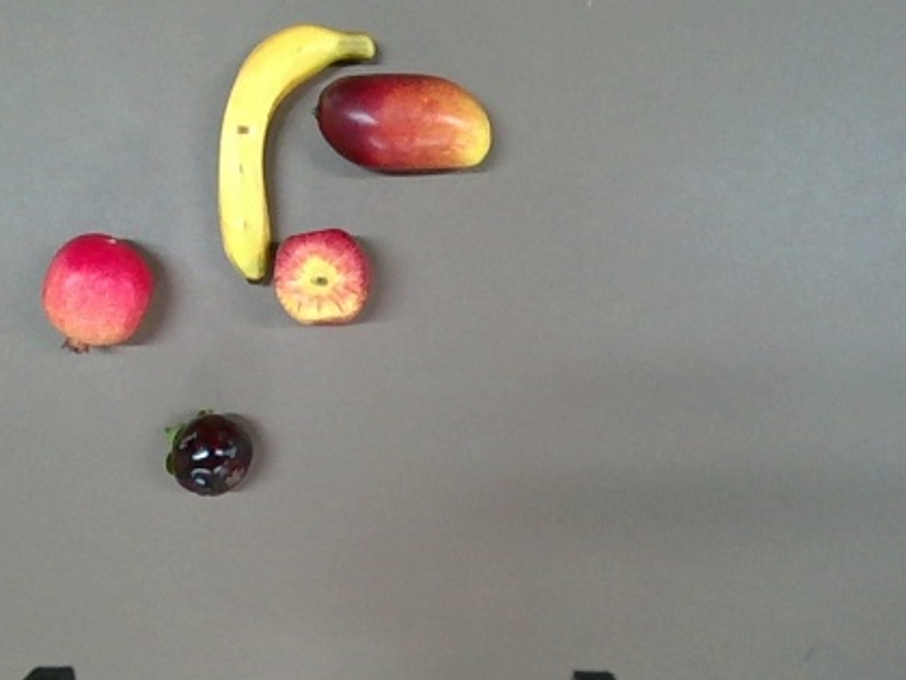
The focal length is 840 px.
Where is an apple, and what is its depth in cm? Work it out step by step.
Pixel: (322, 275)
Edges: (272, 280), (369, 274)
Size in the image = sqrt((369 - 272)^2 + (280 - 274)^2) = 97 px
Actual size: about 6.6 cm
Distance from the camera = focal length * actual size / size in the image = 840 * 6.6 / 97 = 57.2 cm
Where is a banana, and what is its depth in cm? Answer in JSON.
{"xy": [253, 141], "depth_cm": 58.5}
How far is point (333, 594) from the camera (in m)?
0.670
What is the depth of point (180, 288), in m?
0.638
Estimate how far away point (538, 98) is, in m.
0.608
